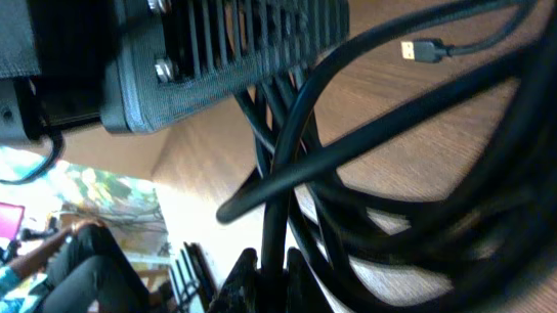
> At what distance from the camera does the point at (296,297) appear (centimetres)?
Somewhere near 6.7 cm.
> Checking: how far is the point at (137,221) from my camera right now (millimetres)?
Maybe 2613 mm.
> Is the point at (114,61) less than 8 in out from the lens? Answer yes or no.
yes
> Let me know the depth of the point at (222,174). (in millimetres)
It's 530 mm away.
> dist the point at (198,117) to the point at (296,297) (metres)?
approx 0.653 m
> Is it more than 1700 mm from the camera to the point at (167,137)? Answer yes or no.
no
